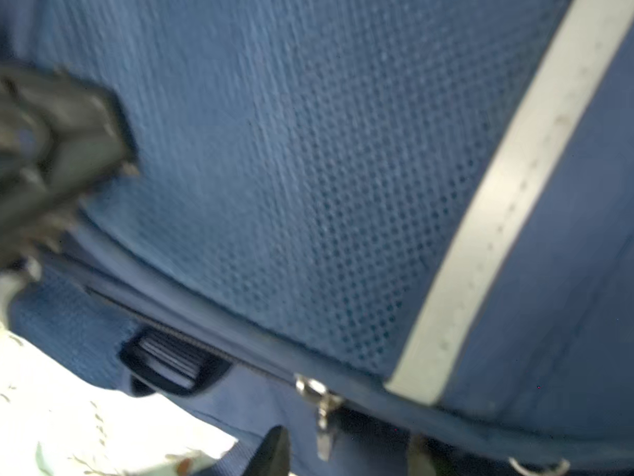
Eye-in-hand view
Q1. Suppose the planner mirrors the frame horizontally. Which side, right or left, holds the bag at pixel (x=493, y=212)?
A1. left

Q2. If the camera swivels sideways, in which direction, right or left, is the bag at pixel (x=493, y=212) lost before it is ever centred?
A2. left

